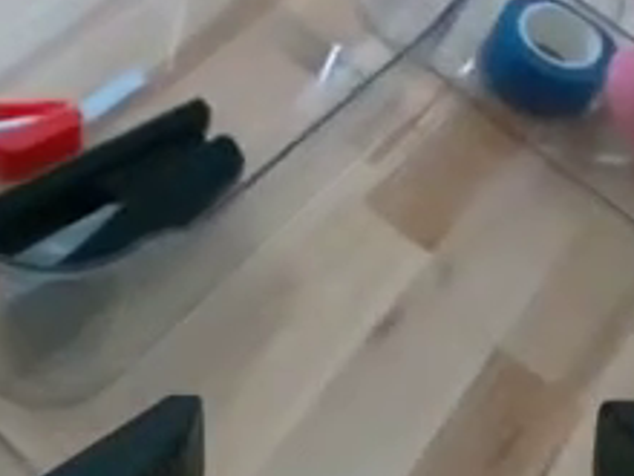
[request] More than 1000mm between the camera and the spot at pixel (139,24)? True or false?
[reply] False
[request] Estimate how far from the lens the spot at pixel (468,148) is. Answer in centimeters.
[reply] It's about 45cm away.
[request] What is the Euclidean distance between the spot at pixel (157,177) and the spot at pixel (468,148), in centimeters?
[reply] ~16cm
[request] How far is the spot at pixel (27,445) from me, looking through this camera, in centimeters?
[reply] Close to 31cm.
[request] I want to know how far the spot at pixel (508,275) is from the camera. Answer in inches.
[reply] About 16in.
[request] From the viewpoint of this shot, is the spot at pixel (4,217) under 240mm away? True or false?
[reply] False
